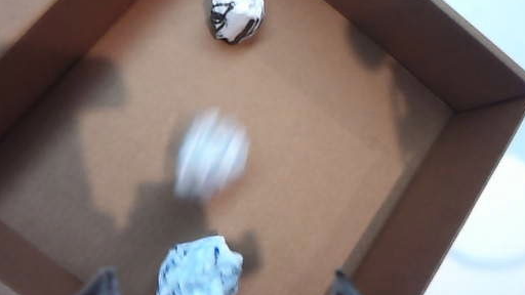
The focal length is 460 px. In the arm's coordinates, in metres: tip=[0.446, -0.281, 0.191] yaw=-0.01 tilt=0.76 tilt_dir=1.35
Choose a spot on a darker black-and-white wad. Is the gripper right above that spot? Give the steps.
Darker black-and-white wad: at (237, 11)
Where the gripper would land: (191, 243)
Gap right in the image ~ 0.014 m
Gap up in the image ~ 0.112 m
Image right, in the arm's axes = (cos(yaw), sin(yaw)) = (cos(-0.01), sin(-0.01)) = (1.000, -0.010)
Image up, in the arm's axes = (-sin(yaw), cos(yaw)) = (0.010, 1.000)
Move = gap right * image right + gap up * image up = 0.014 * (1.000, -0.010) + 0.112 * (0.010, 1.000) = (0.015, 0.112) m
Target = tip + move = (0.446, -0.281) + (0.015, 0.112) = (0.461, -0.169) m
Distance to move = sqrt(0.015**2 + 0.112**2) = 0.113 m
Lined up (within 0.02 m)? 0.113 >= 0.02, so no
